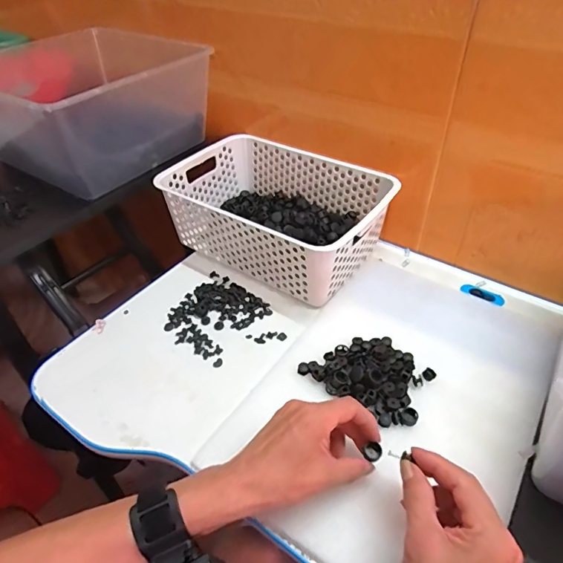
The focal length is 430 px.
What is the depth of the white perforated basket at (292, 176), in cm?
65.2
